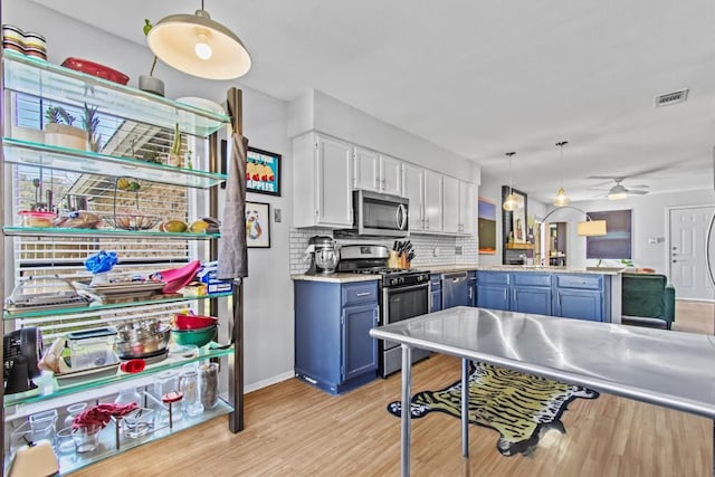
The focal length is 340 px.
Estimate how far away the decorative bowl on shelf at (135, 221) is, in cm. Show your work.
Endpoints: (103, 219), (160, 221)
Physical size ≈ 32.4 cm
Size in pixels = √((160 - 103)² + (221 - 219)²) = 57 px
Distance = focal length · physical size / size in pixels = 340 · 32.4 / 57 = 193.3 cm
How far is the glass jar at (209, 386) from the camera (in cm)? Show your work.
Endpoints: (209, 362), (209, 409)
Physical size ≈ 30.7 cm
Size in pixels = 409 - 362 = 47 px
Distance = focal length · physical size / size in pixels = 340 · 30.7 / 47 = 222.1 cm
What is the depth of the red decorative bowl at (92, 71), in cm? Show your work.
Endpoints: (64, 60), (129, 80)
Physical size ≈ 34.9 cm
Size in pixels = √((129 - 64)² + (80 - 60)²) = 68 px
Distance = focal length · physical size / size in pixels = 340 · 34.9 / 68 = 174.5 cm
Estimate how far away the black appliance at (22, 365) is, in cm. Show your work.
Endpoints: (22, 328), (22, 392)
Physical size ≈ 28.5 cm
Size in pixels = 392 - 328 = 64 px
Distance = focal length · physical size / size in pixels = 340 · 28.5 / 64 = 151.4 cm
